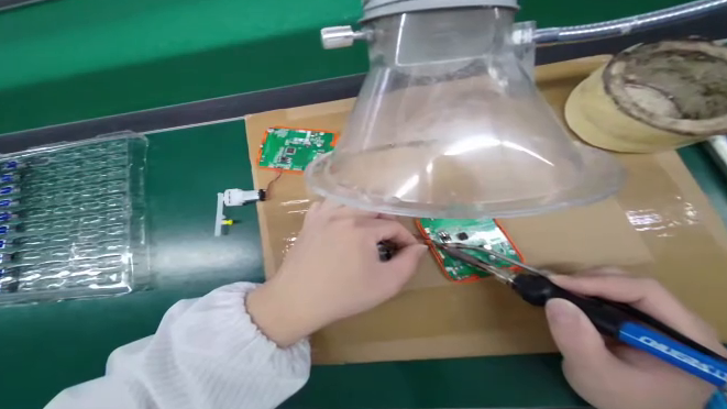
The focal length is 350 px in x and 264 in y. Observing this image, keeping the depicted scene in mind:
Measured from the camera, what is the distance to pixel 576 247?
332mm

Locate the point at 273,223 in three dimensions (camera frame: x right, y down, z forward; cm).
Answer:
(-8.7, 2.4, 33.4)

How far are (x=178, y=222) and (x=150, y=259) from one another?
0.182 ft

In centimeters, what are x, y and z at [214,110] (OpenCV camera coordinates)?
(-17.1, -14.2, 36.5)

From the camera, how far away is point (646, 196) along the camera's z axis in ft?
1.104

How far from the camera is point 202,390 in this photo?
228mm

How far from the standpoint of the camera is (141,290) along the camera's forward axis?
0.340 m

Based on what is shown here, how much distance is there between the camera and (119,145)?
346mm

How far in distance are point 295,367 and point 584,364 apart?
167mm

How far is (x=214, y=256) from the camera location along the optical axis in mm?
343

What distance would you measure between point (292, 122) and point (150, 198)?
0.638ft

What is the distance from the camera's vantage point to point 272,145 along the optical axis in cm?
33.5

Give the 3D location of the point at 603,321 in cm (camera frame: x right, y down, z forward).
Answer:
(12.9, 8.2, 23.9)

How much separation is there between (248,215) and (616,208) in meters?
0.321

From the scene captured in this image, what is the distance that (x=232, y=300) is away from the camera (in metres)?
0.261

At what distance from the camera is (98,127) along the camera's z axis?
361 millimetres
